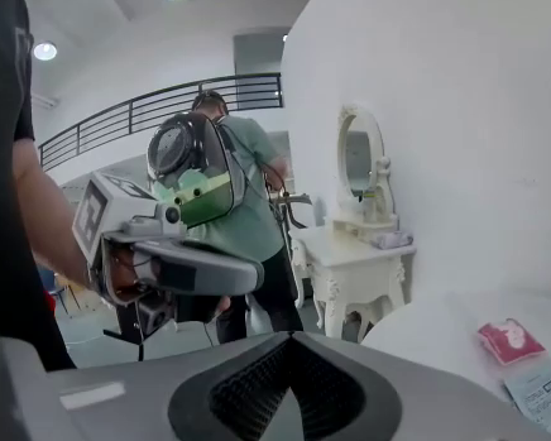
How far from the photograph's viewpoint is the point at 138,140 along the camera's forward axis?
10.199ft

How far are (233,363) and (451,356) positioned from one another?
0.33 meters

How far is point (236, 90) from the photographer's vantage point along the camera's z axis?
3.29 meters

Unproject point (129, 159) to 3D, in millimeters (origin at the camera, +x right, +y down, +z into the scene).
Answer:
(-2749, -1194, 3168)

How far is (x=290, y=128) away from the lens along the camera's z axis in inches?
117.42

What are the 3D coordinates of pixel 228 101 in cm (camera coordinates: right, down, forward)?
(-89.6, -219.7, 329.2)

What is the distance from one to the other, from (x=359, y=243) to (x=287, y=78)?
2998 millimetres

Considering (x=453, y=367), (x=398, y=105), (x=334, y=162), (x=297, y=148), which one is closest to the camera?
(x=453, y=367)

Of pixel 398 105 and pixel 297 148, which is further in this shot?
pixel 297 148

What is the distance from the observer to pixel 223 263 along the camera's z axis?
0.14 m

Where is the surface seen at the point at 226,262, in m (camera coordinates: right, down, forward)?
(-0.036, 0.030, 0.136)

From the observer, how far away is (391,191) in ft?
2.83

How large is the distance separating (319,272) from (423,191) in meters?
0.57

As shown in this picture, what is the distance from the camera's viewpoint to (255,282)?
13.6 centimetres

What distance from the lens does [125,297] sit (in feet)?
0.47

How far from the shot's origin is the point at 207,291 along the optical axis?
0.13 meters

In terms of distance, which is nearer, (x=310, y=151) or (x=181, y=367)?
(x=181, y=367)

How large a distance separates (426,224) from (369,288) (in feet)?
1.21

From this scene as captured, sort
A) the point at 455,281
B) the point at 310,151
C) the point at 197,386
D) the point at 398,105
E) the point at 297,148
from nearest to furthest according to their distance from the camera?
the point at 197,386, the point at 455,281, the point at 398,105, the point at 310,151, the point at 297,148

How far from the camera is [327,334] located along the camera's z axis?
0.73 m

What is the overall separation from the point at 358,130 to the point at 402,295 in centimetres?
100.6

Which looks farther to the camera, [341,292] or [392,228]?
[392,228]

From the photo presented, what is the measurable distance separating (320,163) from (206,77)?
122.66 inches
